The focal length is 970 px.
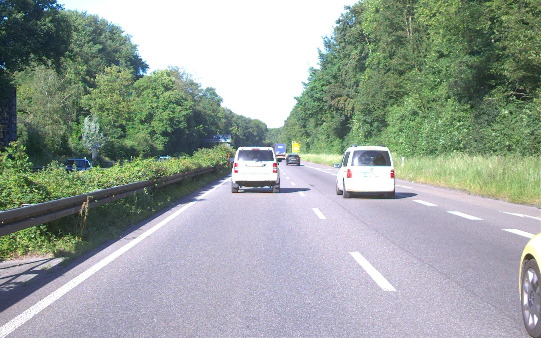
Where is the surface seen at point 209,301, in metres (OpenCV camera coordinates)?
(-0.61, 1.39, 9.93)

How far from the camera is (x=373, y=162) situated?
103 feet

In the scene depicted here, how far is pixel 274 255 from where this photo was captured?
14.5 meters

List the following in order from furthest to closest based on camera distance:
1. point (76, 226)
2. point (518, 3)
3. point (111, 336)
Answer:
point (518, 3)
point (76, 226)
point (111, 336)

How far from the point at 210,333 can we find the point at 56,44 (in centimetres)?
5717

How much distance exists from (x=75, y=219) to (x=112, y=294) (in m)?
5.98

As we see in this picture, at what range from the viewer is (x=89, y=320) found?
874cm

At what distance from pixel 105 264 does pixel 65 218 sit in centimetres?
237

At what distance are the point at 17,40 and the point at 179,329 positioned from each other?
54.4 metres

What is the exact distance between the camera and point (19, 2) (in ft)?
197

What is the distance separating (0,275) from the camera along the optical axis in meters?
12.3

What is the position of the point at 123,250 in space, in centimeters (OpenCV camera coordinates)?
(-225, 130, 1494)

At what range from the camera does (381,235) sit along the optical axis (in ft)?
60.3

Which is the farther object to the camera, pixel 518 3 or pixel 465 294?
pixel 518 3

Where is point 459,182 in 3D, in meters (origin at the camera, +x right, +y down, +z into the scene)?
(8.21, 0.72, 41.52)

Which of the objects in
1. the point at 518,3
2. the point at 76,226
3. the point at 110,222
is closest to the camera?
the point at 76,226

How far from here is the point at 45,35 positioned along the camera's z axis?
201ft

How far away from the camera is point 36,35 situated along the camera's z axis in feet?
201

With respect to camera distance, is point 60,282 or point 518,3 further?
point 518,3

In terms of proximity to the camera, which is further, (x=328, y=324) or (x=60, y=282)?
(x=60, y=282)

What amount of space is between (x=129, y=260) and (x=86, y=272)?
1482 mm

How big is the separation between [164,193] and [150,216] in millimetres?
6033

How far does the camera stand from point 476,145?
50.4 m
